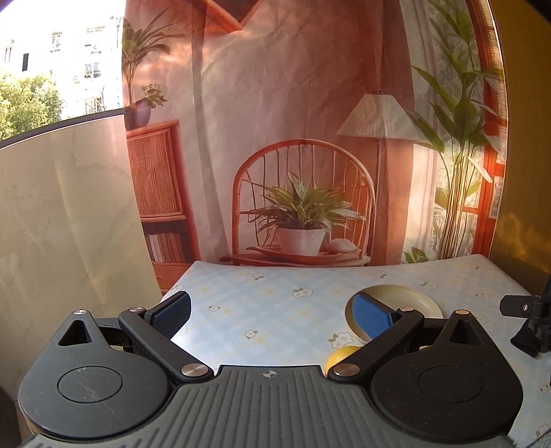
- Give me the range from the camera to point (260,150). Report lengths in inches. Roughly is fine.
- 25 in
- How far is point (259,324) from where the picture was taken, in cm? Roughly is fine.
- 46 cm
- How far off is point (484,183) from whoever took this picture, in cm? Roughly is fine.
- 58 cm
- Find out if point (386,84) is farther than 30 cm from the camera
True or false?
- true
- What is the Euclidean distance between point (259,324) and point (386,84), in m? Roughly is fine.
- 0.63 m
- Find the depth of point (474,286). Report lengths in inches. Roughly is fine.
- 18 in
